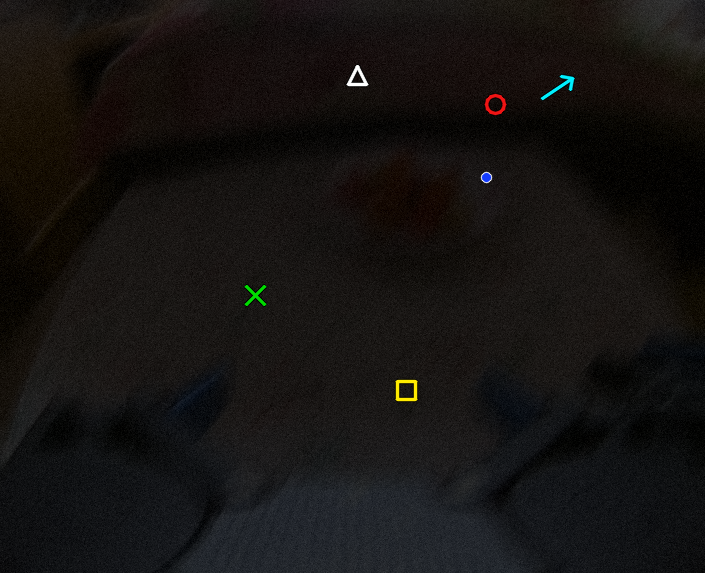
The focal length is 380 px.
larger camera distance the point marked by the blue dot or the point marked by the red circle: The point marked by the red circle.
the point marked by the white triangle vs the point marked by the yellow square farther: The point marked by the white triangle.
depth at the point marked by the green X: 267 millimeters.
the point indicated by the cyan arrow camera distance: 348 millimeters.
